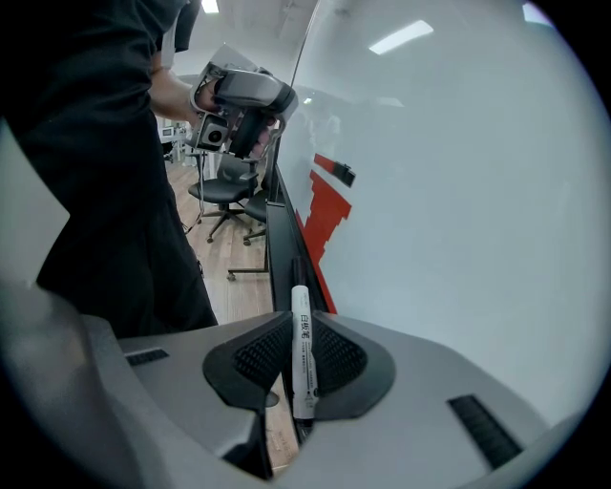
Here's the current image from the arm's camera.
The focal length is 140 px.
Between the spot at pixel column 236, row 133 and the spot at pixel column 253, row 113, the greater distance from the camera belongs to the spot at pixel column 236, row 133.
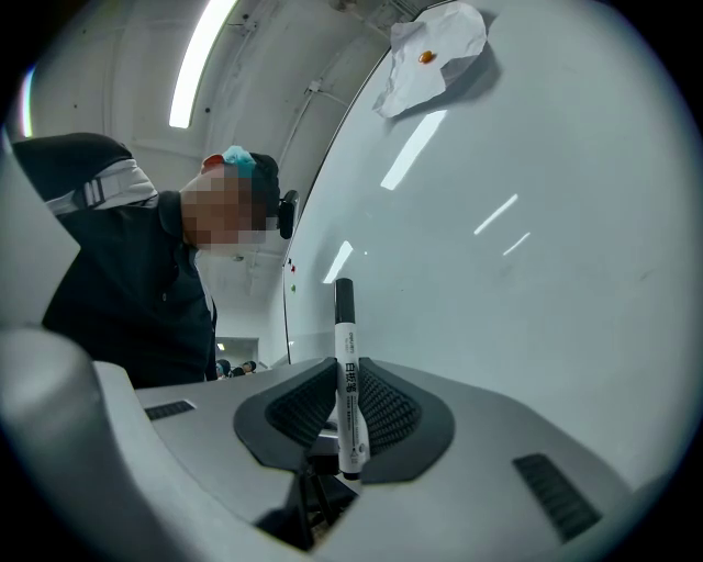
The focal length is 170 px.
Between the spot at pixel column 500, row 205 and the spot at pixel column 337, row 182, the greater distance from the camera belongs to the spot at pixel column 337, row 182.
